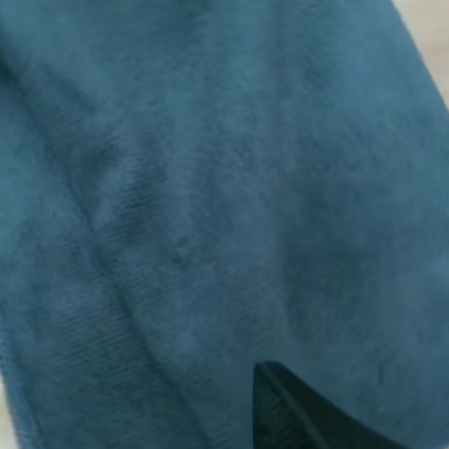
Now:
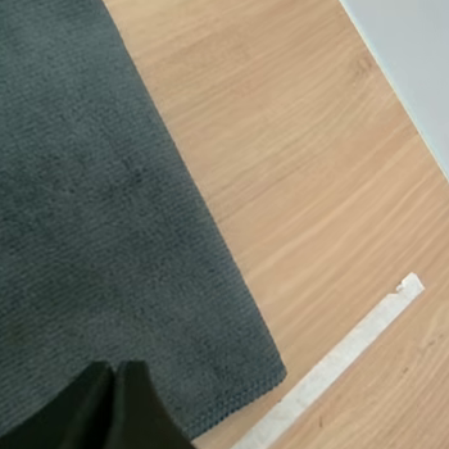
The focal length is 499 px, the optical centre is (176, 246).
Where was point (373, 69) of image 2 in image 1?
out of view
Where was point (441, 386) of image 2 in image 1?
out of view
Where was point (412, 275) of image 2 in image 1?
out of view
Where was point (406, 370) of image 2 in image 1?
out of view
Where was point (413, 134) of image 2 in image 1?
out of view
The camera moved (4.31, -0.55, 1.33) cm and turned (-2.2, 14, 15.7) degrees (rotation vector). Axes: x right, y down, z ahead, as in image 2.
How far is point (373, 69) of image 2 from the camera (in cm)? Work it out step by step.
Same point in image 1: out of view, so can't triangulate
Depth ≈ 27.2 cm
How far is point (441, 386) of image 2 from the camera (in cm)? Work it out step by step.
Same point in image 1: out of view, so can't triangulate
Depth ≈ 25.5 cm
